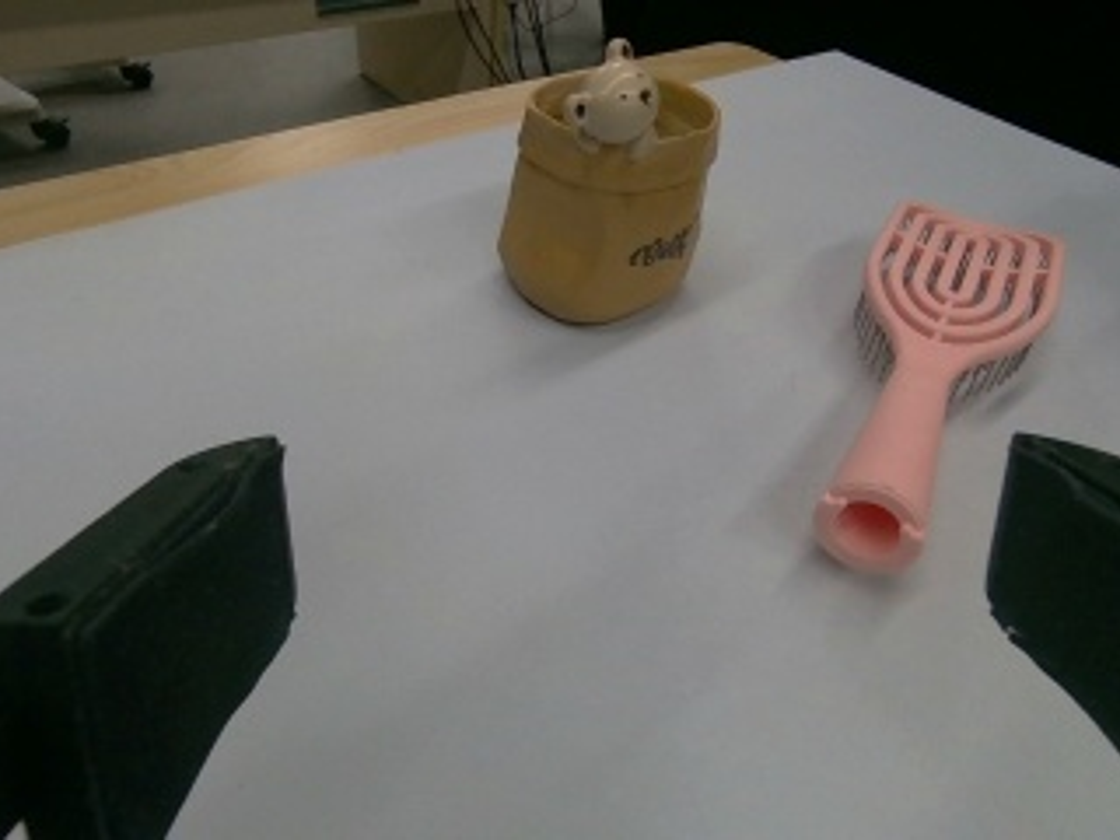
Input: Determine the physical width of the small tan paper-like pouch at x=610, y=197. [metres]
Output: about 0.074 m
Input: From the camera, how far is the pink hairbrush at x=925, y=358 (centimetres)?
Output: about 28.0 cm
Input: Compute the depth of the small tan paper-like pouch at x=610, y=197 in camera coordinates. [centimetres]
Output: about 27.6 cm
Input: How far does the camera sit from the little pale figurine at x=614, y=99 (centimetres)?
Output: about 24.6 cm
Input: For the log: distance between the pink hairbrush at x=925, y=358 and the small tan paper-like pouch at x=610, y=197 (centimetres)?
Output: about 13.0 cm
